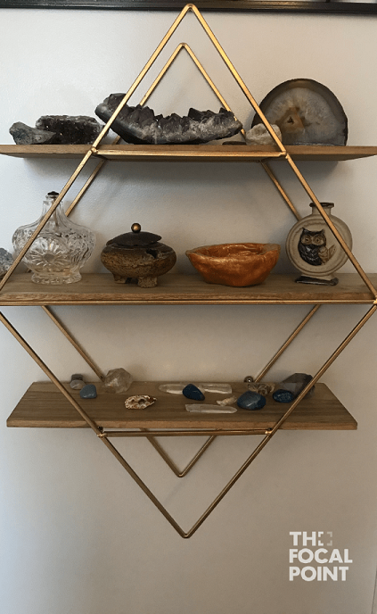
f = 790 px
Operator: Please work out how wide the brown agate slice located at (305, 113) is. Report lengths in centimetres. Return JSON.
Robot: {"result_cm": 14.1}
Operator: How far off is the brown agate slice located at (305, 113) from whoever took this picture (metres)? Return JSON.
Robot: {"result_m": 1.250}
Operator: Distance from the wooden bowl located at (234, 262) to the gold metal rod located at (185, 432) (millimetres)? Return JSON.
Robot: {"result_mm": 285}
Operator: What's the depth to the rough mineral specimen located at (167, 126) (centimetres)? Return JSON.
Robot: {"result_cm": 113.7}
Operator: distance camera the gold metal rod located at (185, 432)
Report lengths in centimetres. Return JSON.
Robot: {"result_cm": 126.0}
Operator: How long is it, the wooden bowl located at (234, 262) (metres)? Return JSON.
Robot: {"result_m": 0.131}
